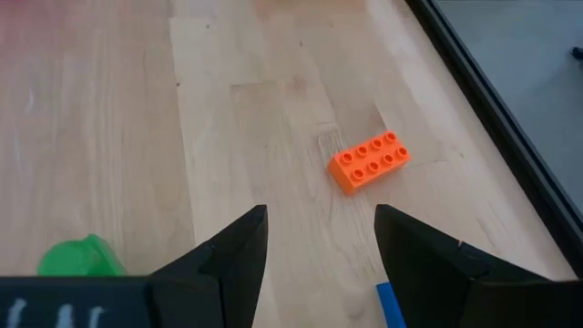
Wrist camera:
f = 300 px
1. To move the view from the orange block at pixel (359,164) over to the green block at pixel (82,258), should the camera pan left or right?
left
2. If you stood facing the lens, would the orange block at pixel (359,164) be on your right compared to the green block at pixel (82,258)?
no
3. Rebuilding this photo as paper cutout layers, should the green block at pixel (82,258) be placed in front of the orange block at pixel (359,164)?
yes
